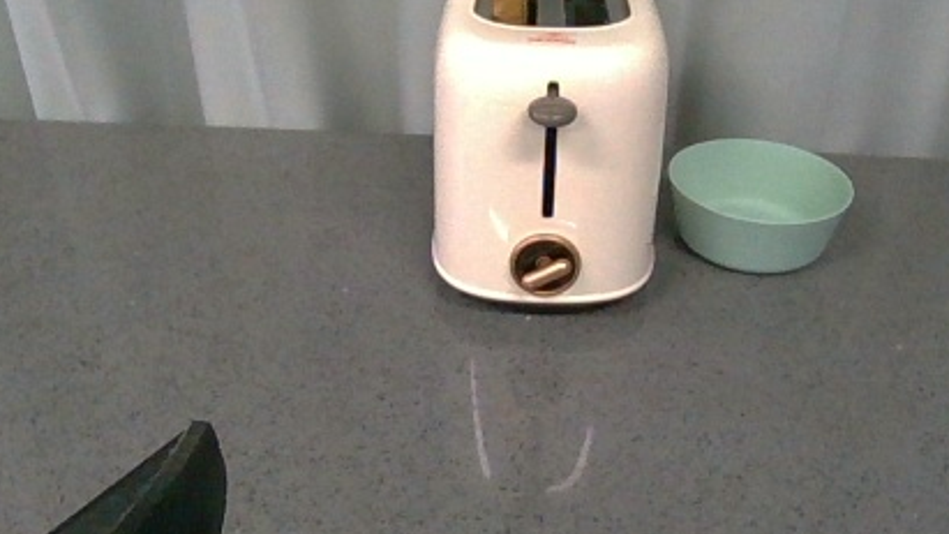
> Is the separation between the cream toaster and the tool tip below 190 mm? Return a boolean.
False
